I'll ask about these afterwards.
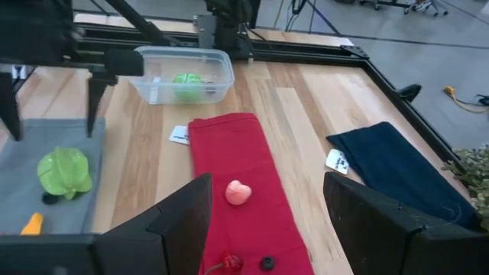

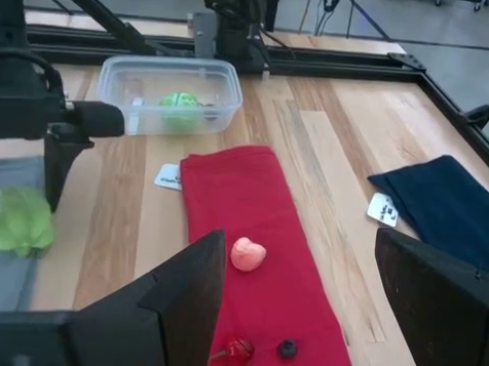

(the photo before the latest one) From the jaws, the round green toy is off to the left as seen in the photo.
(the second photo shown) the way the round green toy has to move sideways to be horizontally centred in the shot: right.
